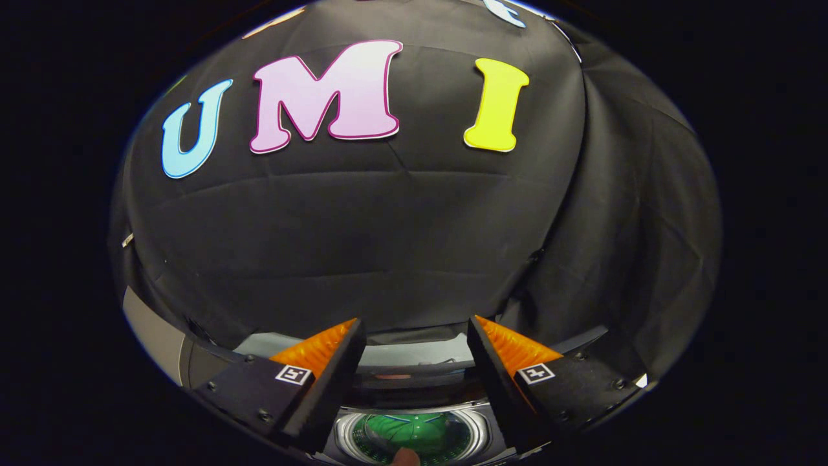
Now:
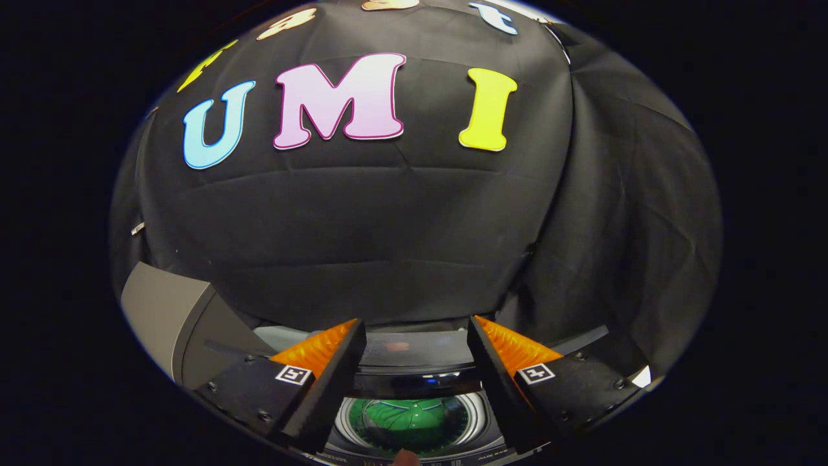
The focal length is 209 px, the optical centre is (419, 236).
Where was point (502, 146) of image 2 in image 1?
[511, 147]
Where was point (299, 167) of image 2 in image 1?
[280, 173]
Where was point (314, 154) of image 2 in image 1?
[296, 158]
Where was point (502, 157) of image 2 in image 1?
[511, 159]
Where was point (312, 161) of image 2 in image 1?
[295, 166]
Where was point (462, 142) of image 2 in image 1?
[467, 142]
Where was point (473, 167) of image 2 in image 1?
[479, 170]
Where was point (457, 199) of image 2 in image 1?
[459, 206]
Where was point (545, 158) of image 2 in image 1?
[556, 160]
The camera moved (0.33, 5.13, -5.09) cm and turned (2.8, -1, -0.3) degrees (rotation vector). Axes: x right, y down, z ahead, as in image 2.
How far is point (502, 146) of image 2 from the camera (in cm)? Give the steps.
In image 1: (511, 147)
Lens distortion: too large to triangulate
Estimated depth ≈ 46.0 cm
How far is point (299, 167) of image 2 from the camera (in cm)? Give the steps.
In image 1: (280, 173)
Lens distortion: too large to triangulate
Estimated depth ≈ 41.7 cm
